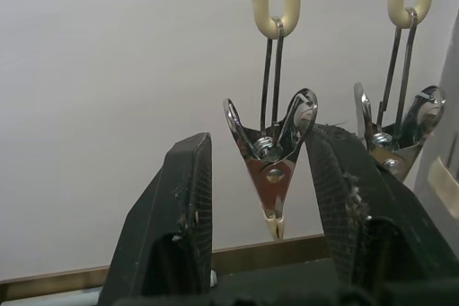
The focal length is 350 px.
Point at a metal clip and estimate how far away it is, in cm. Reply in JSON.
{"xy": [269, 149], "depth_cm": 11.4}
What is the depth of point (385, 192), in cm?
6.9
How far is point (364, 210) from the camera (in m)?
0.066
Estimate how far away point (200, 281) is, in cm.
7.0
